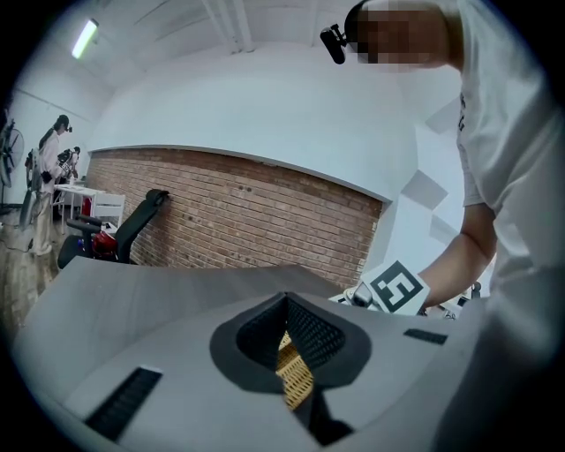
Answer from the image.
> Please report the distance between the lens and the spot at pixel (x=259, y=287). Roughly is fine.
53 centimeters
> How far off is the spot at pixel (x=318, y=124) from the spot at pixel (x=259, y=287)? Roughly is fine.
109 centimeters
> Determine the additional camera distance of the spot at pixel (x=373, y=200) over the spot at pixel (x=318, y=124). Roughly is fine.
13 centimeters
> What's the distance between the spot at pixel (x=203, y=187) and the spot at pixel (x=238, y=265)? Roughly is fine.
71 centimeters
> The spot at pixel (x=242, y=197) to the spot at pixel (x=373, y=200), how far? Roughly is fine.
104 centimeters
